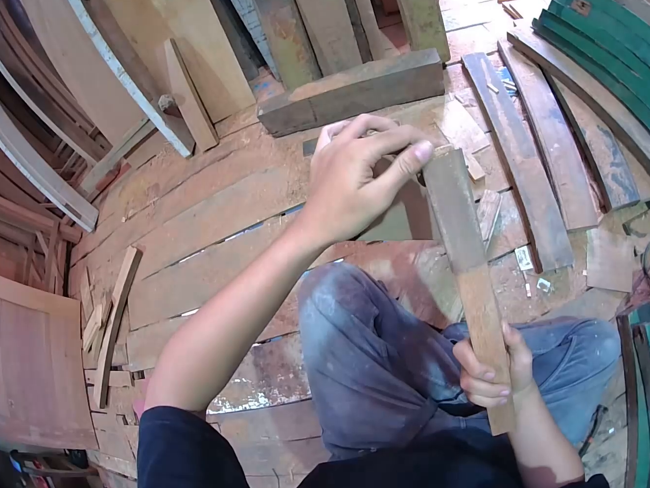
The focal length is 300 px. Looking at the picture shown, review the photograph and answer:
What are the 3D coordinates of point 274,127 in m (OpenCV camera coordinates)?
(-0.177, -0.366, 0.910)

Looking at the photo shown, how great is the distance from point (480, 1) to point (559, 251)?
1240 mm

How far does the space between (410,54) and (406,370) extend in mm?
835

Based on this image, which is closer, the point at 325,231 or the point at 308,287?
the point at 325,231

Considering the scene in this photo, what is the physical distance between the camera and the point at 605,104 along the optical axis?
18.70 inches

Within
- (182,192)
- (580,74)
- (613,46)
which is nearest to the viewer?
(613,46)

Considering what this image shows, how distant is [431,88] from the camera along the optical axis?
78.5cm

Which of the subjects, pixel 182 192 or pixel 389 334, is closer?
pixel 389 334

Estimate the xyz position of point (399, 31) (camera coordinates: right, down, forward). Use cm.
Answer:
(25.7, -86.1, 96.4)

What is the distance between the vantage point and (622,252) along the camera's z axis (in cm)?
48.8

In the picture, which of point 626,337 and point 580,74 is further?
point 580,74

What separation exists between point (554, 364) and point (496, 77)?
857mm

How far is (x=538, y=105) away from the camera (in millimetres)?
644

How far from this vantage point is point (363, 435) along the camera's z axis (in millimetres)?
404

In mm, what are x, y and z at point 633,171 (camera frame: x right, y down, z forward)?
(798, -186, 452)

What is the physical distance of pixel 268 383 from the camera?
77.3cm

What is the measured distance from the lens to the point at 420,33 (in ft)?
2.362

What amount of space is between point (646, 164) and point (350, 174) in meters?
0.856

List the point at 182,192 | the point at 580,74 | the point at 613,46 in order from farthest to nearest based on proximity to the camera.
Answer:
the point at 182,192
the point at 580,74
the point at 613,46

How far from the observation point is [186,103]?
0.975 meters

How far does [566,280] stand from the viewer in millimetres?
561

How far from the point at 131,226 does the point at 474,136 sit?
1498mm

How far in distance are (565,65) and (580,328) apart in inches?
29.77
